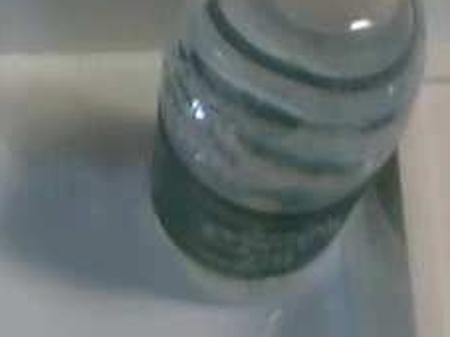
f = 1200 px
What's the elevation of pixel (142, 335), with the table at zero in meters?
around 0.00m
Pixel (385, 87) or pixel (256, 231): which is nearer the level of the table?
pixel (256, 231)
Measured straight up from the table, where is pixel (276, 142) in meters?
around 0.13m
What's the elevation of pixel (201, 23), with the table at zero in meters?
around 0.14m
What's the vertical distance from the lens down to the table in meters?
around 0.37m
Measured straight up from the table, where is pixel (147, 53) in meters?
around 0.00m
